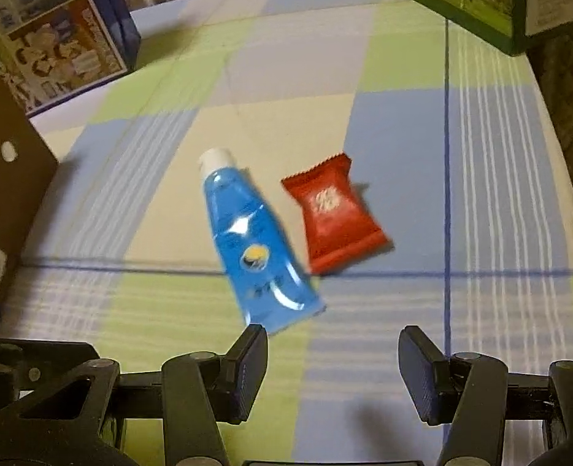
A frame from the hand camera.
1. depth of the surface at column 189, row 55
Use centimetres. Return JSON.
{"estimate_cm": 49.3}
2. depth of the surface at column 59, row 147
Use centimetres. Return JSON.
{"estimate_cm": 45.5}
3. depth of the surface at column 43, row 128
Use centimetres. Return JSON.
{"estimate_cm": 49.5}
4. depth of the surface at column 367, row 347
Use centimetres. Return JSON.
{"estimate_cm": 24.1}
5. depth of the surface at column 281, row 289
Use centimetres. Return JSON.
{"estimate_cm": 27.5}
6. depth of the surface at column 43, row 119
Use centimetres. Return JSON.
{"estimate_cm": 50.8}
